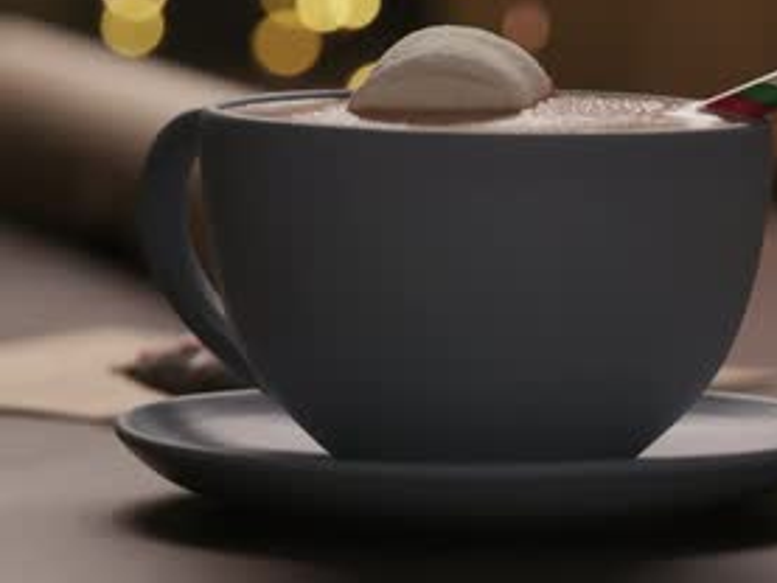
[INFO] depth reading for the blue ceramic cup (inches): 34.4
[INFO] depth of the marshmallow (inches): 35.4
[INFO] farthest of the saucer and the point at <26, 177>: point at <26, 177>
